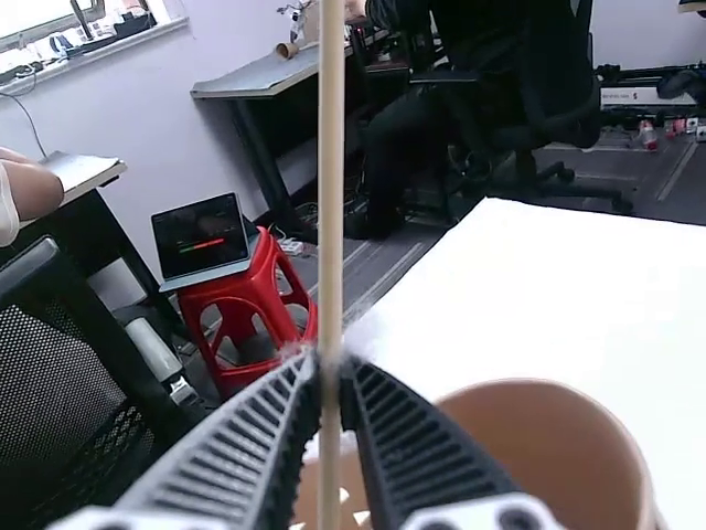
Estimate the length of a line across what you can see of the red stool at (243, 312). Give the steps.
True size ~ 35.1 cm
Endpoints: (196, 343), (298, 277)
Size in the image = sqrt((298 - 196)**2 + (343 - 277)**2) = 121 px
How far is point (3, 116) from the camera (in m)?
1.492
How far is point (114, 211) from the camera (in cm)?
174.0
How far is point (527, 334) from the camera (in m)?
0.419
